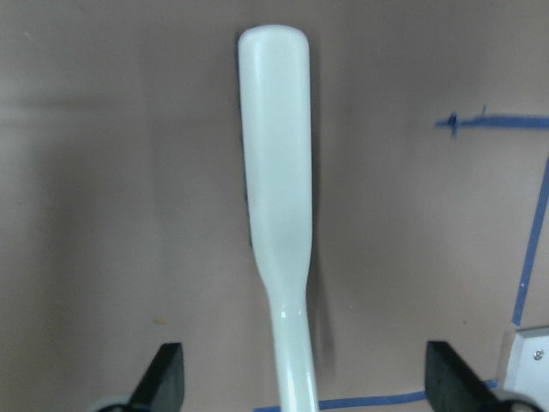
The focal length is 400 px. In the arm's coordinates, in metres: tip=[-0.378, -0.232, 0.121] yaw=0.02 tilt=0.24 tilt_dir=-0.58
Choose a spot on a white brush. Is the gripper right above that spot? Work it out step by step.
White brush: at (273, 51)
Where the gripper would land: (269, 268)
Gap right in the image ≈ 0.003 m
Gap up in the image ≈ 0.124 m
Image right, in the arm's axes = (cos(yaw), sin(yaw)) = (cos(0.02), sin(0.02)) = (1.000, 0.020)
Image up, in the arm's axes = (-sin(yaw), cos(yaw)) = (-0.020, 1.000)
Move = gap right × image right + gap up × image up = 0.003 × (1.000, 0.020) + 0.124 × (-0.020, 1.000) = (0.001, 0.124) m
Target = tip + move = (-0.378, -0.232) + (0.001, 0.124) = (-0.377, -0.108) m
Distance to move = √(0.001² + 0.124²) = 0.124 m
Lined up (within 0.02 m)? 0.124 ≥ 0.02, so no
